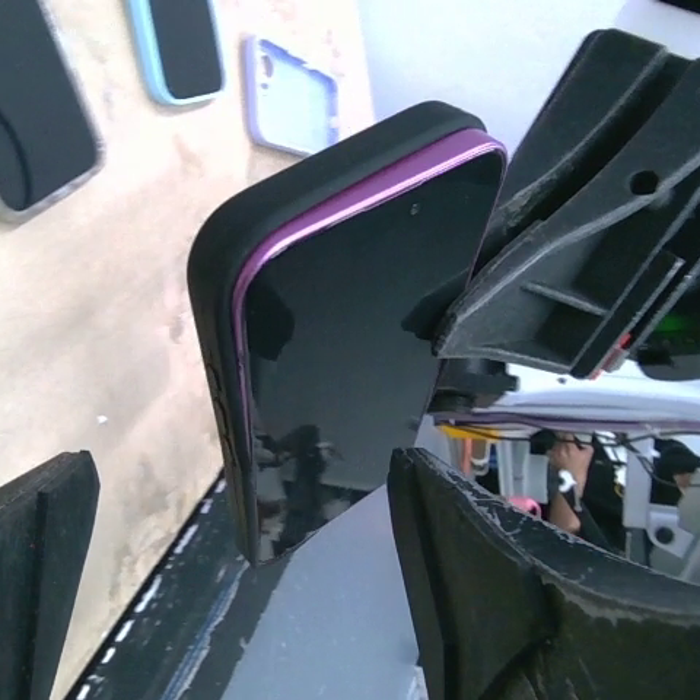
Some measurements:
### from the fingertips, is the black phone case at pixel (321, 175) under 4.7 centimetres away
Nope

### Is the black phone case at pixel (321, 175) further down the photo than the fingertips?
Nope

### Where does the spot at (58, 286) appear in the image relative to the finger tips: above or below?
Above

